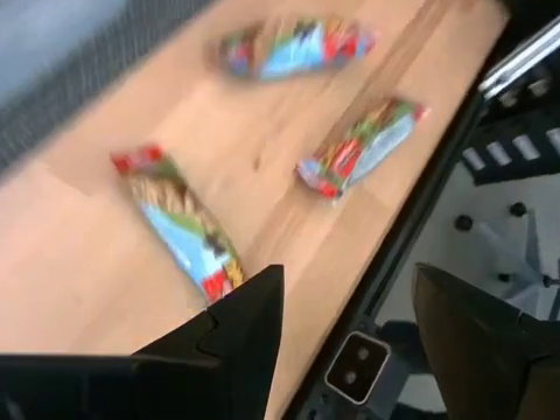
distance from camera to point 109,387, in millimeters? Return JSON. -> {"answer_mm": 36}
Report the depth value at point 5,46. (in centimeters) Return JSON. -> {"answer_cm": 21.3}
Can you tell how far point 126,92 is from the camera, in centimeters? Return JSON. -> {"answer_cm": 23.8}
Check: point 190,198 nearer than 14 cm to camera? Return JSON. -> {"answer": false}
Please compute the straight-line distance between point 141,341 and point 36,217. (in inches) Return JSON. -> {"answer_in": 3.7}
